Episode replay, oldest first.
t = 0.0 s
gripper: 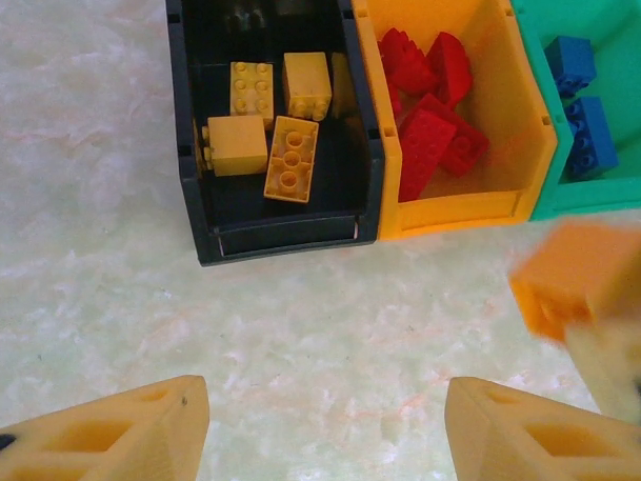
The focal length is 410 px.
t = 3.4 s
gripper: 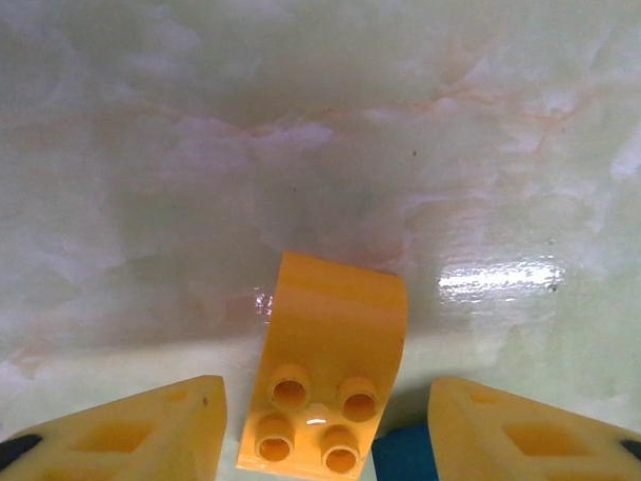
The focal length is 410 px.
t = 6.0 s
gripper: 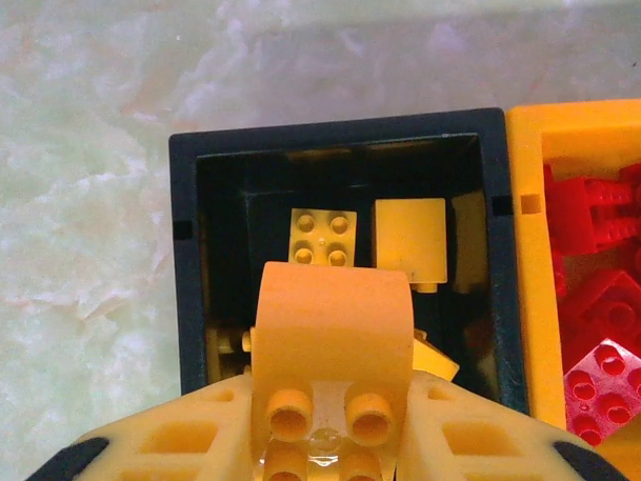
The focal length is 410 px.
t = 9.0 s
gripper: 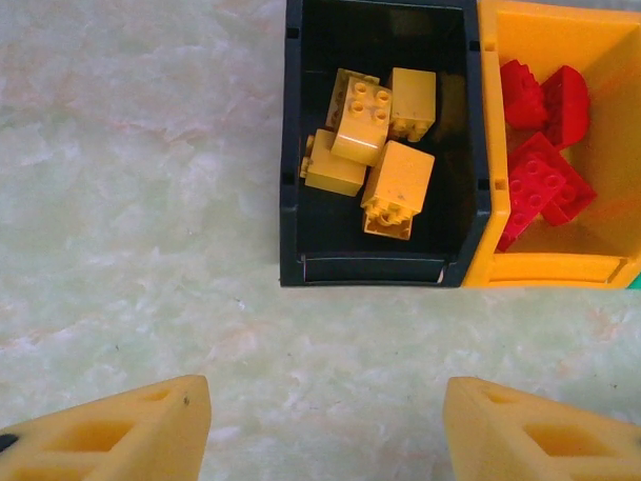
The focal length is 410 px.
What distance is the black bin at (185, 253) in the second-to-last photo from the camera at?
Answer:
The black bin at (185, 253) in the second-to-last photo is at a depth of 5.8 inches.
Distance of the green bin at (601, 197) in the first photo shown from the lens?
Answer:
Looking through the camera, the green bin at (601, 197) in the first photo shown is about 12.5 inches away.
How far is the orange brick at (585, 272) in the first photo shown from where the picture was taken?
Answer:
The orange brick at (585, 272) in the first photo shown lies at roughly 5.3 inches from the camera.
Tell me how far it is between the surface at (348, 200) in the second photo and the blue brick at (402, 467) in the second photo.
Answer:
Measured point to point, the surface at (348, 200) in the second photo and the blue brick at (402, 467) in the second photo are 2.8 inches apart.
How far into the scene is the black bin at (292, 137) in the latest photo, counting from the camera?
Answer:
From the lens, the black bin at (292, 137) in the latest photo is about 9.1 inches away.
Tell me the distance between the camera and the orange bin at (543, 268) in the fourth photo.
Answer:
From the lens, the orange bin at (543, 268) in the fourth photo is about 10.7 inches away.
